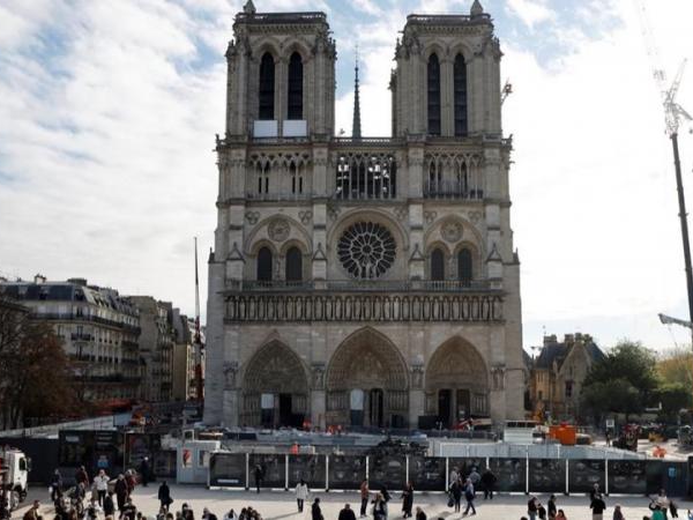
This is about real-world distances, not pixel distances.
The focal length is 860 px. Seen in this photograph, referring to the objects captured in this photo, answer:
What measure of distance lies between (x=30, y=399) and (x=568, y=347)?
154ft

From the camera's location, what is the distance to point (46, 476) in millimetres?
31747

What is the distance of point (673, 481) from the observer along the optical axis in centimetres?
3094

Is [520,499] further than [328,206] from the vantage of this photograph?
No

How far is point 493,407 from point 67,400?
81.6 feet

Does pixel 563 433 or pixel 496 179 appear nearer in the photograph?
pixel 563 433

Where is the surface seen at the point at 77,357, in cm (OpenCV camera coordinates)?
(-1865, 678, 5925)

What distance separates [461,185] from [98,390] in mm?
29665

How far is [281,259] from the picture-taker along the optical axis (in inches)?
2182

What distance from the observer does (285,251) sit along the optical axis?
55658 millimetres

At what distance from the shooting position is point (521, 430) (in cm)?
4451

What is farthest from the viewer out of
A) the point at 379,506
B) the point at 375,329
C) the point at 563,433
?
the point at 375,329

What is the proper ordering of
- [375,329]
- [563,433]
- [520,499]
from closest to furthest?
1. [520,499]
2. [563,433]
3. [375,329]

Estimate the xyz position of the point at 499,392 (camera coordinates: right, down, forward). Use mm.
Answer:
(9356, 8086, 52610)

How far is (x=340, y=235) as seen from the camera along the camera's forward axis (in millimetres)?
55595

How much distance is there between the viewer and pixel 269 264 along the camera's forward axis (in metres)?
55.8

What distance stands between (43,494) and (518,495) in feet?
55.6

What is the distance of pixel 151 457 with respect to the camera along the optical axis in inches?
1289

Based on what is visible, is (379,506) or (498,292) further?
(498,292)

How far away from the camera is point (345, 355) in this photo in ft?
177

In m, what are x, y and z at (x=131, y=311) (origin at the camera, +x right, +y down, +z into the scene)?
(-18.41, 4.39, 73.00)

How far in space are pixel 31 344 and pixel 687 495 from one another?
103 ft

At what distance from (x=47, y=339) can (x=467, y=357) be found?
25285mm
